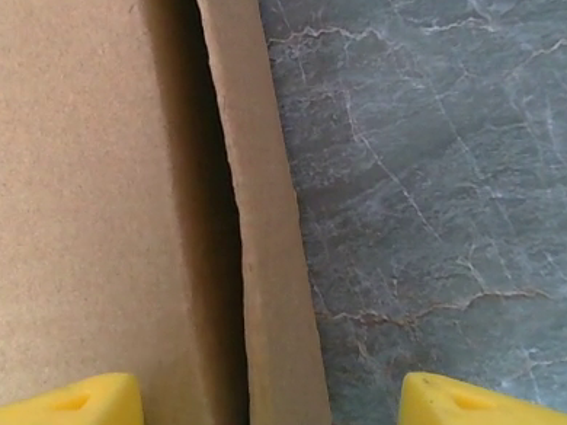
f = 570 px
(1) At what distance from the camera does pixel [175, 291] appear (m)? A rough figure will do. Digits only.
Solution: 0.10
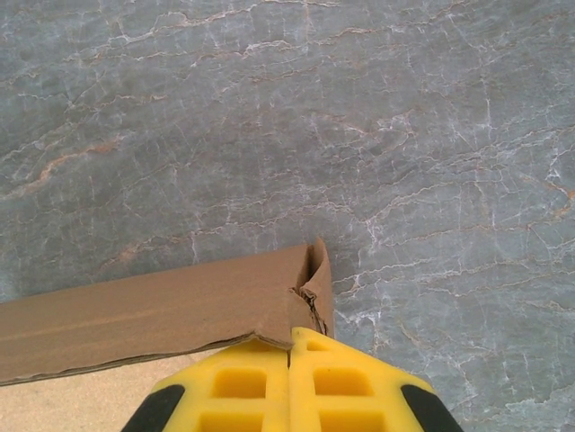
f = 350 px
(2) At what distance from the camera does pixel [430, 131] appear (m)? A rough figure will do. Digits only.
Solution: 0.28
